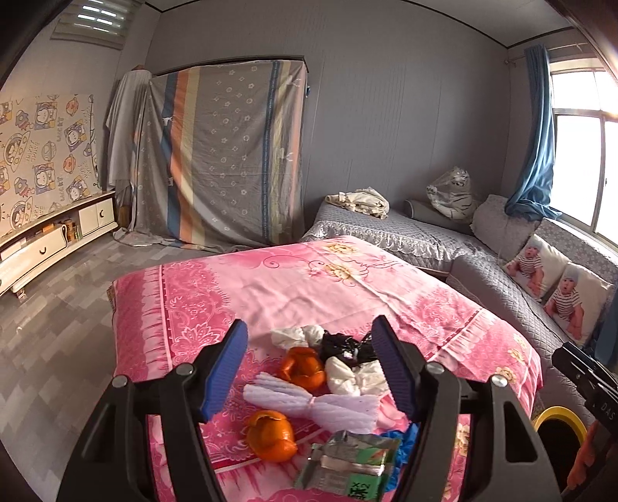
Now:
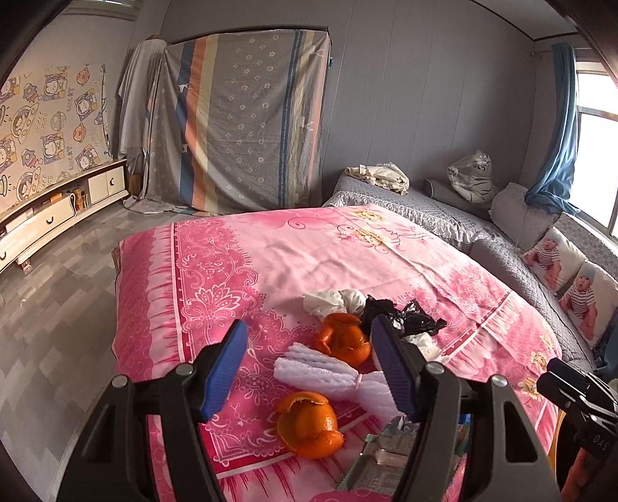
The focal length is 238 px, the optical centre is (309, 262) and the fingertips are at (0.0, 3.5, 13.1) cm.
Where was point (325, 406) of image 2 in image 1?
[282, 421]
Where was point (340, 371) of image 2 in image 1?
[296, 394]
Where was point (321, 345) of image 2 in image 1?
[282, 373]
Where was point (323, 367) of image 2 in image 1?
[282, 391]
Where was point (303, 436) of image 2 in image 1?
[265, 444]
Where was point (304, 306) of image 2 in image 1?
[272, 341]
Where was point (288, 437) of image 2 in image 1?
[255, 446]
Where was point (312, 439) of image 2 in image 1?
[271, 446]
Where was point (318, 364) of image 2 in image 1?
[279, 389]
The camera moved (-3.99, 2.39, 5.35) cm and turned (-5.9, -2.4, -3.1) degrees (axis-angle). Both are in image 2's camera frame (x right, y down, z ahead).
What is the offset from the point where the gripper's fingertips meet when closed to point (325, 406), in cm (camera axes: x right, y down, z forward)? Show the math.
Match in image 1: (282, 421)
Lens distortion: too large to triangulate
Depth by eye ≈ 16.6 cm
Right of the camera ≈ 1.2 cm
Down from the camera ≈ 11.6 cm
From the fingertips = (right, down, depth) - fingertips = (1.2, 11.6, 16.6) - (0.0, 3.5, 13.1) = (1.2, 8.1, 3.5) cm
Would the fingertips close on that exact spot? no
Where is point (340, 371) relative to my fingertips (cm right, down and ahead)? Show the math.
Match in image 1: (296, 394)
Lens distortion: too large to triangulate
Depth by eye ≈ 20.0 cm
Right of the camera ≈ 2.8 cm
Down from the camera ≈ 10.0 cm
From the fingertips = (right, down, depth) - fingertips = (2.8, 10.0, 20.0) - (0.0, 3.5, 13.1) = (2.8, 6.5, 6.9) cm
Would the fingertips close on that exact spot? no
